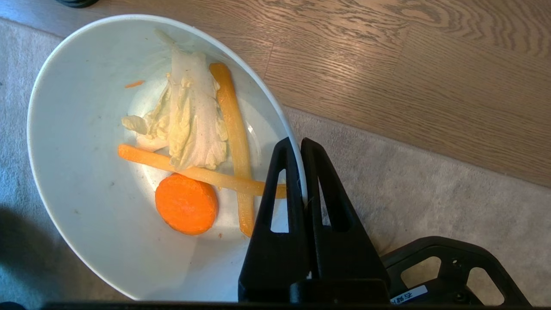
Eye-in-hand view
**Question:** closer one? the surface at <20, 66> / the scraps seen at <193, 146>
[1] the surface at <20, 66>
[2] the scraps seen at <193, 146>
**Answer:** [2]

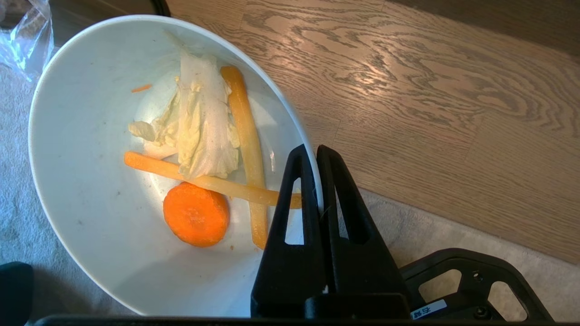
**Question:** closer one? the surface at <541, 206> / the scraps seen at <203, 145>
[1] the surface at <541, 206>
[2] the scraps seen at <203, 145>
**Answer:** [2]

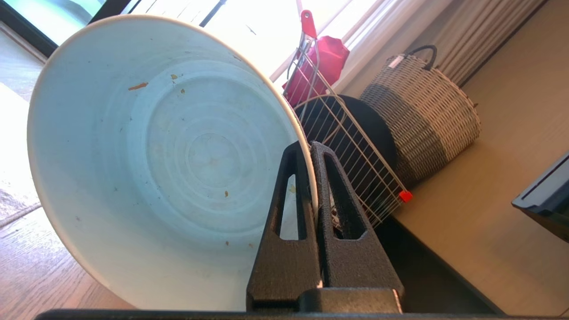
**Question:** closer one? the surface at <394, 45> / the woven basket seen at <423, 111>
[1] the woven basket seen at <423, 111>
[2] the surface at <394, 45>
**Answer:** [1]

